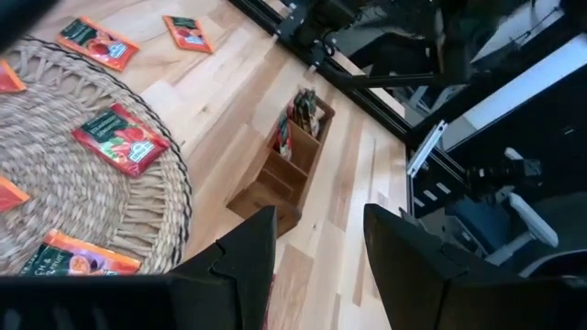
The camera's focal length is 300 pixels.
**Let's figure out how wide the red tea sachet @ (115, 134) is.
A: 7.4 cm B: 2.6 cm C: 4.4 cm D: 1.5 cm**
A: 7.4 cm

**Which has the larger depth value, the red tea sachet @ (115, 134) or the orange tea sachet @ (184, 27)?
A: the red tea sachet B: the orange tea sachet**
B: the orange tea sachet

